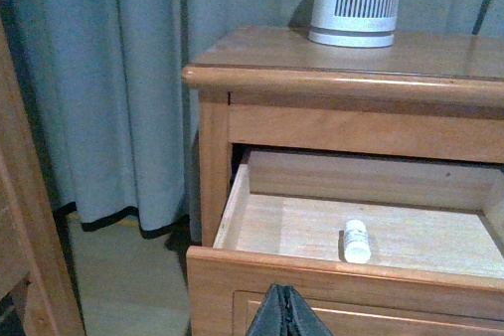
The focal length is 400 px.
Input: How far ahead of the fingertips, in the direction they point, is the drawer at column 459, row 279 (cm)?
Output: 14.8
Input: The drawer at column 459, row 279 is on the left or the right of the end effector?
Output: right
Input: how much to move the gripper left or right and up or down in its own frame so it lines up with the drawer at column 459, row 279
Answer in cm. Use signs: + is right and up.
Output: [15.0, -11.4]
